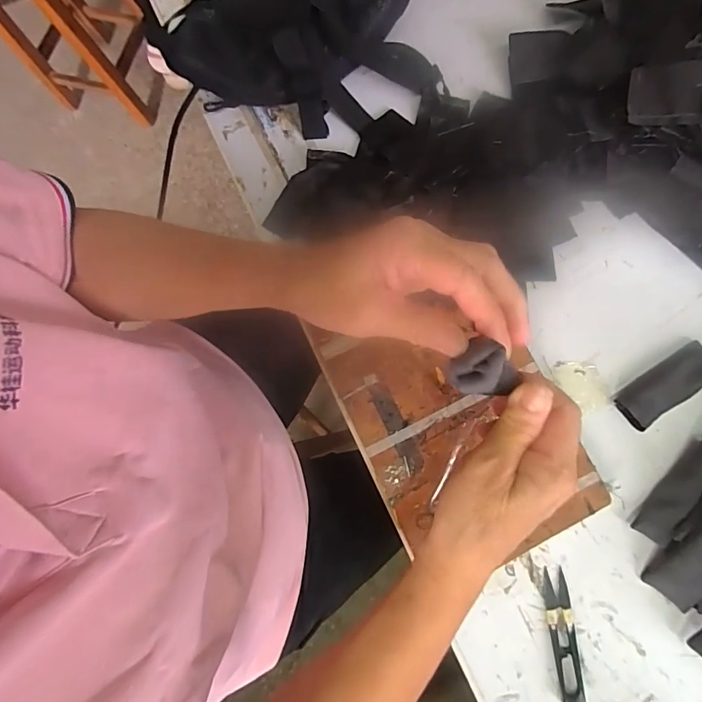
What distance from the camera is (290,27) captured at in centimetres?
39.5

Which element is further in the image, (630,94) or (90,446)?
(630,94)

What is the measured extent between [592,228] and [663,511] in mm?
271

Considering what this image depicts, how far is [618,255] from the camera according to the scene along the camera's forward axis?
403 mm

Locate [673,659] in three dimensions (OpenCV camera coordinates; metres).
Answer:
(0.275, 0.258, 0.360)

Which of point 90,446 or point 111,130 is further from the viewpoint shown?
point 111,130

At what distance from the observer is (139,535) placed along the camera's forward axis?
0.266 metres

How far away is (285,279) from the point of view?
237 mm

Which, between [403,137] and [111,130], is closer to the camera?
[403,137]

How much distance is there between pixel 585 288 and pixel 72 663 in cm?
44.4

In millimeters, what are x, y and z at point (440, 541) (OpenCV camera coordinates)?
(48, 95, 228)

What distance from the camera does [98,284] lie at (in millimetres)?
300

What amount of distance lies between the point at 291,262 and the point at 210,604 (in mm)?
226

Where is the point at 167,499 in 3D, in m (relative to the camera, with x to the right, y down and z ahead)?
(-0.105, 0.085, 0.289)

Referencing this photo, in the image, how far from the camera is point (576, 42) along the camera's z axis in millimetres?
401

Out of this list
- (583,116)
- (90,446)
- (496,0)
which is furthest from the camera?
(496,0)

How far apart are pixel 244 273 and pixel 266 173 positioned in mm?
265

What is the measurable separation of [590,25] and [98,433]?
0.562 metres

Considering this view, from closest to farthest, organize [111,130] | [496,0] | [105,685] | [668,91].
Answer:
1. [105,685]
2. [668,91]
3. [496,0]
4. [111,130]

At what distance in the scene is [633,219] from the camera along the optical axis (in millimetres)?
400

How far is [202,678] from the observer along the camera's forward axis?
0.955 feet

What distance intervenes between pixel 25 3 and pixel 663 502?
222.6 cm

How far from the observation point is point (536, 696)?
1.234 ft
